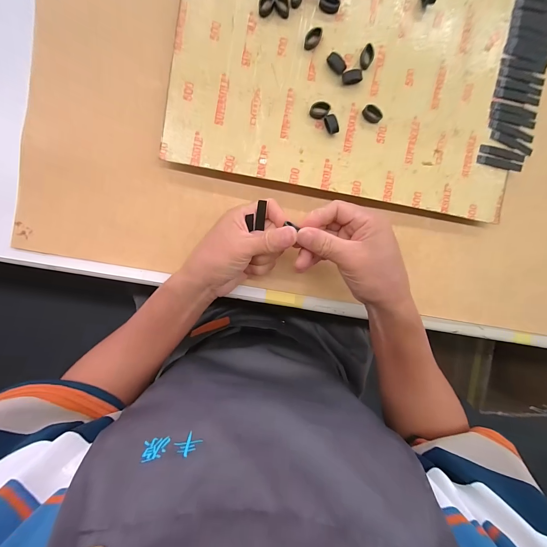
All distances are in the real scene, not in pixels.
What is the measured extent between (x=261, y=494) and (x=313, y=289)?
0.214 m

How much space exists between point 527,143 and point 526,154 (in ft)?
0.043

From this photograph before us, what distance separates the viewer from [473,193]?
0.326 m

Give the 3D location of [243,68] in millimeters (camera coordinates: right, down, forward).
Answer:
(-32, -219, 295)

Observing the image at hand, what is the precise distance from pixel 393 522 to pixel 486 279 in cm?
30.5

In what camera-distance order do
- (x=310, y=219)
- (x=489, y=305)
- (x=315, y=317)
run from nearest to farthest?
(x=310, y=219) → (x=489, y=305) → (x=315, y=317)

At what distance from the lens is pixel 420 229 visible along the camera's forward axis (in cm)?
34.0

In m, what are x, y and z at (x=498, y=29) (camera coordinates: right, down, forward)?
(0.256, -0.277, 0.314)

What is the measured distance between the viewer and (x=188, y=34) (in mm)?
288

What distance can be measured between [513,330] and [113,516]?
46.0 cm

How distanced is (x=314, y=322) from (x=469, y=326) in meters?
0.233

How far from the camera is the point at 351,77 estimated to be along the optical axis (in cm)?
29.6

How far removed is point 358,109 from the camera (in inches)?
12.12

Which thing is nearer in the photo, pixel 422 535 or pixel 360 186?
pixel 422 535

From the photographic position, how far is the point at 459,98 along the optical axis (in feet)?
1.040

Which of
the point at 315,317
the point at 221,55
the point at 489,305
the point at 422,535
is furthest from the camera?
the point at 315,317

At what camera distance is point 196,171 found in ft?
0.997

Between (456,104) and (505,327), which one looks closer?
(456,104)

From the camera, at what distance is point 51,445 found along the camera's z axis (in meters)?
0.213

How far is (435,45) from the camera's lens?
1.006 feet

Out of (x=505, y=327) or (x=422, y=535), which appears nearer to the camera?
(x=422, y=535)

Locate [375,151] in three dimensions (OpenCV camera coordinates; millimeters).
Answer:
(116, -138, 314)

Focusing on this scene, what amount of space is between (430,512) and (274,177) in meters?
0.309
